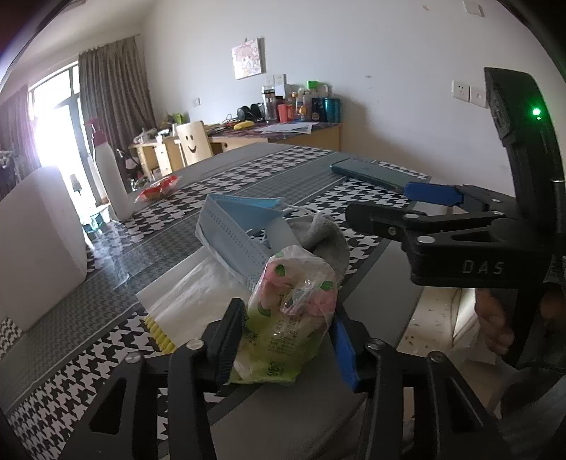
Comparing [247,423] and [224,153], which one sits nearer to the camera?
[247,423]

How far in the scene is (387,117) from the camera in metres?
0.866

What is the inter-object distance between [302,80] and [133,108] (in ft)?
10.106

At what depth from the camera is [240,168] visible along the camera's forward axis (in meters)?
0.435

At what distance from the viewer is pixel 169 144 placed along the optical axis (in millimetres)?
1459

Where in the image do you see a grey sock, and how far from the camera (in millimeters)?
(327, 237), 150 millimeters

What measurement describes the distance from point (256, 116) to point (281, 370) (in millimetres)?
1410

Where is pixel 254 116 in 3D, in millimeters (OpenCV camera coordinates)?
(-191, -811, 1178)

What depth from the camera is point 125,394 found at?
0.142 feet

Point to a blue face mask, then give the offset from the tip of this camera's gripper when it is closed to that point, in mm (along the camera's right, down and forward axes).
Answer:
(233, 226), offset (-37, -49, 22)

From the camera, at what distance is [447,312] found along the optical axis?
2.723 ft

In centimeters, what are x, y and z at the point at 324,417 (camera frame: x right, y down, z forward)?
(2.2, 9.6, 9.3)

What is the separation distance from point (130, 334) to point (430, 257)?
0.693ft

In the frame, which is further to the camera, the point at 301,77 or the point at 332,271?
the point at 301,77

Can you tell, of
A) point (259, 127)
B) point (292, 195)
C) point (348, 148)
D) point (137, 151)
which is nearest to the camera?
point (292, 195)

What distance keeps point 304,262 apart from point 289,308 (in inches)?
0.96

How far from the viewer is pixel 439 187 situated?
0.155 metres

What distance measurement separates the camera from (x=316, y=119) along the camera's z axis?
1.041 m

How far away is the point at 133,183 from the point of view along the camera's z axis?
223.3 centimetres
